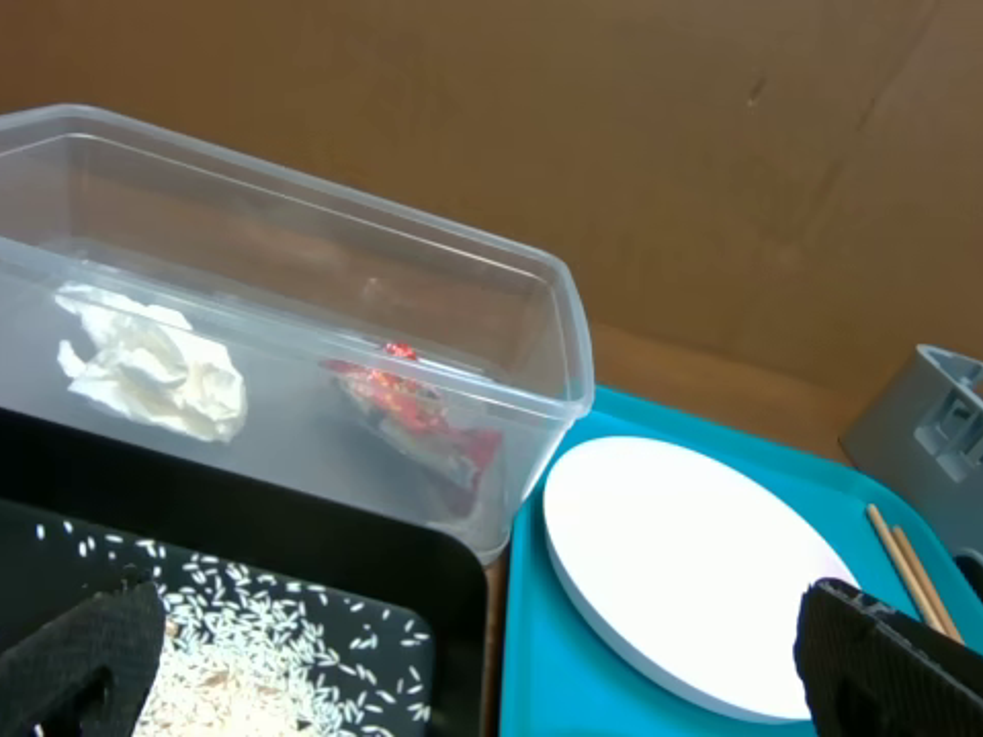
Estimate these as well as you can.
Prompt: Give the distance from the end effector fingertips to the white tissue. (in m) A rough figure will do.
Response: That's about 0.22 m.

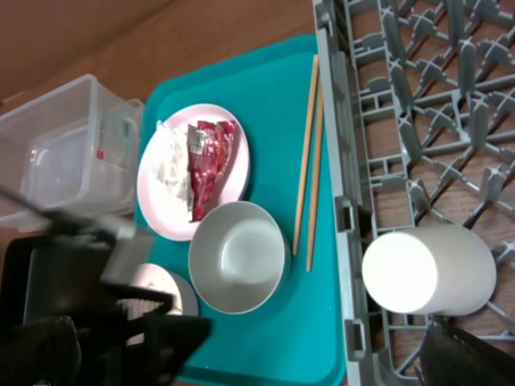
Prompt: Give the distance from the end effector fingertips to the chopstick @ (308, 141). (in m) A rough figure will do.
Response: That's about 0.35 m.

